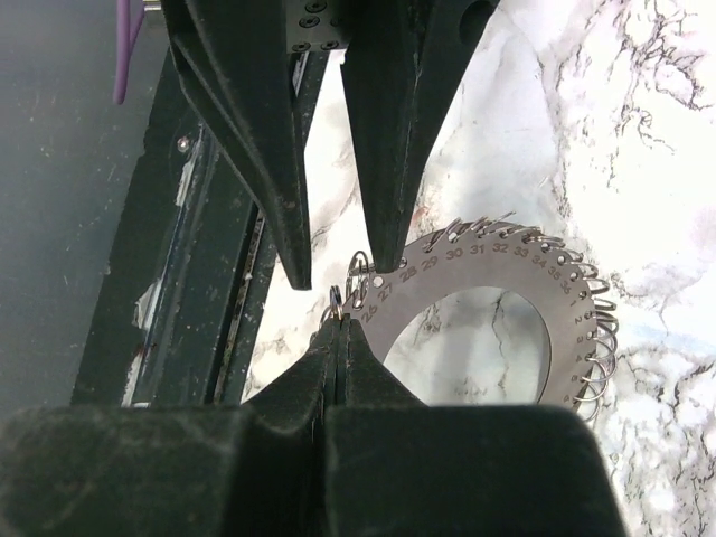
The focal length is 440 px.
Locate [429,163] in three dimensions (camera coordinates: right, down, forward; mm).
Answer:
(42, -66, 270)

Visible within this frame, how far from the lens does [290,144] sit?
0.343ft

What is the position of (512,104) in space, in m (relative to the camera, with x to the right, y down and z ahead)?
(0.090, -0.098, 0.257)

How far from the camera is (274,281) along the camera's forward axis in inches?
11.65

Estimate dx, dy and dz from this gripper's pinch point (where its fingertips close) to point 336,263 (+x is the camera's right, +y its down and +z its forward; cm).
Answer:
(-1.0, -2.4, 13.2)

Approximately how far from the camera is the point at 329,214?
0.950 feet

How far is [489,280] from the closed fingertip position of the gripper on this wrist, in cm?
6.8

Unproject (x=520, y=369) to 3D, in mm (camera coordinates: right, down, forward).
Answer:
(84, 52, 231)

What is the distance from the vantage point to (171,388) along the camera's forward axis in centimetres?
31.2

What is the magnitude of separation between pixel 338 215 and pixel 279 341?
0.298 ft

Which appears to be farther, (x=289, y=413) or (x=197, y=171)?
(x=197, y=171)

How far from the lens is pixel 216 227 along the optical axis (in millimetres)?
323

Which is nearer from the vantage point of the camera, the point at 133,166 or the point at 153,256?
the point at 153,256

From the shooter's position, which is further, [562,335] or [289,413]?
[562,335]

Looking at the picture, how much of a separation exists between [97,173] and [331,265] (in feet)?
0.800

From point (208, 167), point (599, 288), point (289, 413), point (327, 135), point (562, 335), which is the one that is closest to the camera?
point (289, 413)

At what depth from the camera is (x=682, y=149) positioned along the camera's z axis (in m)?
0.221

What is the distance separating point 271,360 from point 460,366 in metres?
0.121

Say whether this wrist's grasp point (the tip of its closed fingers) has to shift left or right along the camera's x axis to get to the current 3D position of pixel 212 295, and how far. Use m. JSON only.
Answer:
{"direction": "left", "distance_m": 0.101}

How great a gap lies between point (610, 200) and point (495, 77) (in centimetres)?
10.1

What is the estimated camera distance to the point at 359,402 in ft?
0.265

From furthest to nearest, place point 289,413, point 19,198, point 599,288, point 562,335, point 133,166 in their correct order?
point 19,198, point 133,166, point 599,288, point 562,335, point 289,413

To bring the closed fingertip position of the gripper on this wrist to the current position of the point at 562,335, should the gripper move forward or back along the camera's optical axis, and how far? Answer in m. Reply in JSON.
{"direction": "forward", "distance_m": 0.054}

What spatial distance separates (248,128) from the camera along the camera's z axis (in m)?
0.098

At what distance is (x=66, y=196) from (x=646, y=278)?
0.445 metres

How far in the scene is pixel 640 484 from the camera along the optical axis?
0.203m

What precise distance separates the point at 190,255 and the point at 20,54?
33.9 cm
